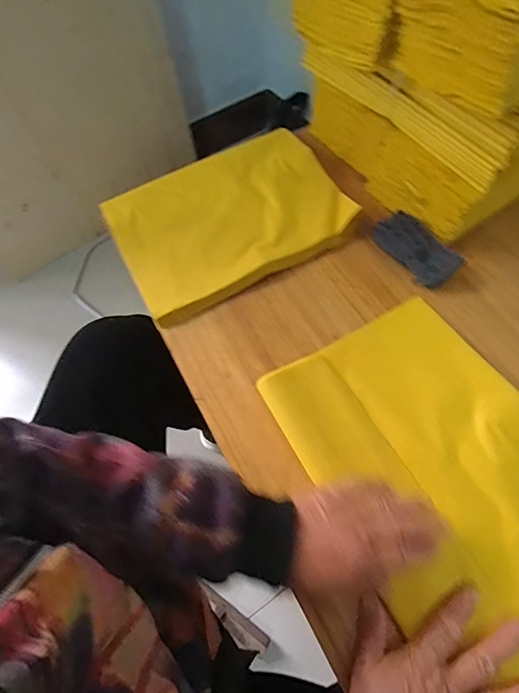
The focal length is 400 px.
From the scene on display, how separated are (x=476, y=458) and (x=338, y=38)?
1.560ft

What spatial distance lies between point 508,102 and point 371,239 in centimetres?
18.5

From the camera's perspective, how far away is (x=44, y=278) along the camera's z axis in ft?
3.57

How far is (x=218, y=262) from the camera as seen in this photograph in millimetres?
501

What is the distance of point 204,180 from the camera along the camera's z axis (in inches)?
21.61

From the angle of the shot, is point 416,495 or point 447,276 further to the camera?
point 447,276

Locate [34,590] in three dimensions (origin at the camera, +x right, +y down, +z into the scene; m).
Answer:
(-0.111, 0.120, 0.198)

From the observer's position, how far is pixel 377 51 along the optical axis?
418 millimetres

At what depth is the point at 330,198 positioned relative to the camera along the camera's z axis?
0.53 meters

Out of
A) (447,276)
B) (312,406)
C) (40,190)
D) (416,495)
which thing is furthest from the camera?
(40,190)

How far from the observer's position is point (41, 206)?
37.90 inches

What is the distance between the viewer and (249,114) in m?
1.12

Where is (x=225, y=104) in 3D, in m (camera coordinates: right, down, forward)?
(-0.098, -0.685, 1.139)

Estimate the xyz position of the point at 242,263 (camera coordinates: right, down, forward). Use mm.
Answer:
(-22, -103, 500)

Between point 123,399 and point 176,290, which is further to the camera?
point 123,399

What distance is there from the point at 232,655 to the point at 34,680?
0.25 metres

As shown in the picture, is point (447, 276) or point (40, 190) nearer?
point (447, 276)

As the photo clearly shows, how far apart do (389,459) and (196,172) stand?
0.45 m

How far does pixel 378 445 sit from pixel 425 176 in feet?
1.04

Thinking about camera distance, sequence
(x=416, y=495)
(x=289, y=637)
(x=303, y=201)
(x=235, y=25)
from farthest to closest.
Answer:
(x=235, y=25), (x=289, y=637), (x=303, y=201), (x=416, y=495)

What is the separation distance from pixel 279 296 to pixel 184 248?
13.9cm

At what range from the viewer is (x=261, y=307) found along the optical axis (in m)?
0.48

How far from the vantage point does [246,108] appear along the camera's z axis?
44.14 inches
